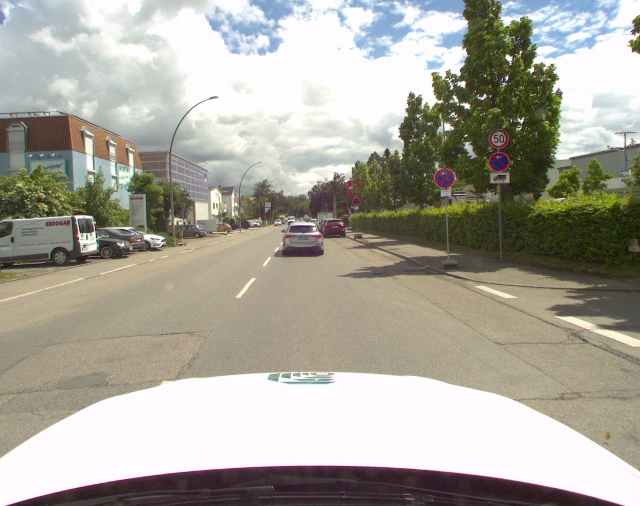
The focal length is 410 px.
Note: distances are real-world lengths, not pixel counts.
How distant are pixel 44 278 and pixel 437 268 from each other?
40.2 feet

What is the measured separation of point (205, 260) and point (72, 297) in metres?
7.94

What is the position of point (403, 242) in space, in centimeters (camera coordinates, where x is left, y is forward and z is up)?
(-464, 2337, 63)

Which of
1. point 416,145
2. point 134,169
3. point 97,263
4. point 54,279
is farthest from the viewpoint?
point 134,169

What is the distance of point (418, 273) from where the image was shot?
11523 mm

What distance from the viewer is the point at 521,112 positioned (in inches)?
551

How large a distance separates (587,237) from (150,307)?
32.1 feet

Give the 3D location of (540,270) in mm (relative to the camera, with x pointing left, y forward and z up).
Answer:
(-5511, 10765, -393)

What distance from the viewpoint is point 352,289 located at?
9252 mm

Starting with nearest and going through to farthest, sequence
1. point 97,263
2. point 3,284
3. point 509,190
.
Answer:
point 3,284
point 509,190
point 97,263

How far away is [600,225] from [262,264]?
986cm

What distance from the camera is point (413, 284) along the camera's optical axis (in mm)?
9790

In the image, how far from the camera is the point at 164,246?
79.6ft

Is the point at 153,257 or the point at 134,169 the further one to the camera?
the point at 134,169

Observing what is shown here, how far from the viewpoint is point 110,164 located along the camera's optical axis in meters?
39.2

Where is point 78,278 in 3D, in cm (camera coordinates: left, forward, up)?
(764, 1268, -78)

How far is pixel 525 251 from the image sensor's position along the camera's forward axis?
12.9 metres

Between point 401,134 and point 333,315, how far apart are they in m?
19.5

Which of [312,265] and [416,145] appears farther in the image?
[416,145]

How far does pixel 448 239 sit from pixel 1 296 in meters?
16.7

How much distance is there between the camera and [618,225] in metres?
9.25

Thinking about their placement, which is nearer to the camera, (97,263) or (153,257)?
(97,263)

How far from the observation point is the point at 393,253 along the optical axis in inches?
694
